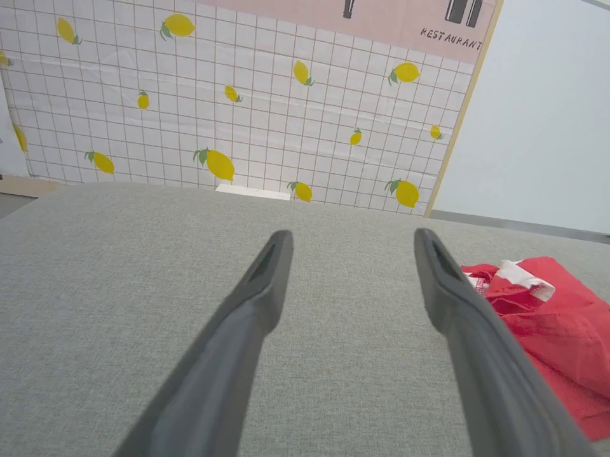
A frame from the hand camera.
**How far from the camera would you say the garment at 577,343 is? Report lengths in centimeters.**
20.3 cm

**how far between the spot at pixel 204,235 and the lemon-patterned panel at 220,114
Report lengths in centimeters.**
62.5 cm

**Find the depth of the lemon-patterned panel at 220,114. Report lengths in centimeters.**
87.0 cm

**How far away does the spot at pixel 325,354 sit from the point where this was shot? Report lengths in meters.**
0.237 m

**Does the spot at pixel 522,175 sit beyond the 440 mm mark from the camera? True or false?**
true

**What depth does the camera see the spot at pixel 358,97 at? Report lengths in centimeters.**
82.9 cm

